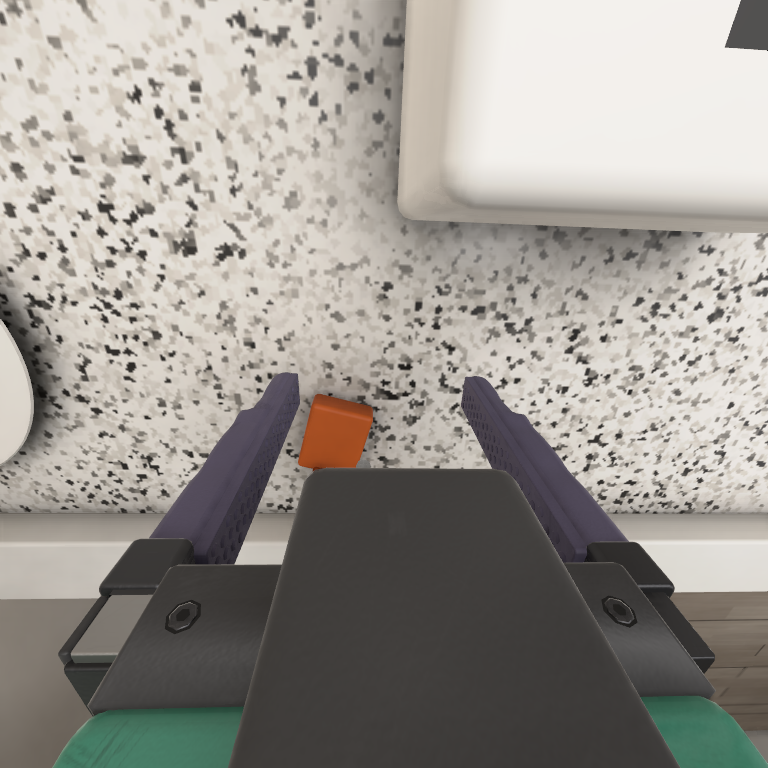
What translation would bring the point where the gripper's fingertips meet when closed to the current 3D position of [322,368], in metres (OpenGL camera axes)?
(-0.038, 0.013, -0.049)

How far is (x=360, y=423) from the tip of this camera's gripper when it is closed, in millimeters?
53

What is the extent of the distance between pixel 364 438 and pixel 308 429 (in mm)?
36

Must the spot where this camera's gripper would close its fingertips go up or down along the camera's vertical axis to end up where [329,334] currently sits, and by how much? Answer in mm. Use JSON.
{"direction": "up", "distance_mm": 33}

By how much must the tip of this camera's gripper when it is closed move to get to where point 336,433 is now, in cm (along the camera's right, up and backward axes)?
(-2.9, -2.9, -4.8)

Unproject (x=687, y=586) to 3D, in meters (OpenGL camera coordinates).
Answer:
(0.247, -0.165, -0.276)

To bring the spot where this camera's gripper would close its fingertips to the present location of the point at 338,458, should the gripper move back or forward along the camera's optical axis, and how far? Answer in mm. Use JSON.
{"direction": "forward", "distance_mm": 57}

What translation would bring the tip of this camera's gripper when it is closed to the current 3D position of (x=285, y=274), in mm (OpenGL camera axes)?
(-55, 65, -24)

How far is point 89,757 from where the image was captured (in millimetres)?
36

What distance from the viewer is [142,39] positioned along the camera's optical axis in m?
0.149

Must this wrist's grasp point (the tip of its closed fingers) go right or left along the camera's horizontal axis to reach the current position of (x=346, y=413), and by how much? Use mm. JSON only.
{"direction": "left", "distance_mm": 22}

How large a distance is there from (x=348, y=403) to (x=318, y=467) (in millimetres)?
48

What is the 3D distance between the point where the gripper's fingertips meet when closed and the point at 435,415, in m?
0.078

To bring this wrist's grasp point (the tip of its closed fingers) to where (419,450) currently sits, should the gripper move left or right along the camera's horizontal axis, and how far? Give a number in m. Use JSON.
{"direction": "right", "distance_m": 0.027}

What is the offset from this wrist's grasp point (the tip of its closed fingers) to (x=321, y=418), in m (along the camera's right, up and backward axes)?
(-0.038, -0.019, -0.043)

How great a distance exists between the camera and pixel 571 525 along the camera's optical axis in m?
0.083

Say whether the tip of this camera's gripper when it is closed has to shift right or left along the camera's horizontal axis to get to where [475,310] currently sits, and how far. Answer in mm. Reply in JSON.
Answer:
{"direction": "right", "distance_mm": 56}

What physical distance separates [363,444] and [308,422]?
0.038 meters

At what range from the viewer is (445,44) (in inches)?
2.45

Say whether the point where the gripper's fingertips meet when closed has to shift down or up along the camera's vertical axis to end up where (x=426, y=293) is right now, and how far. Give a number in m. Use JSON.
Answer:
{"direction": "up", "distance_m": 0.056}
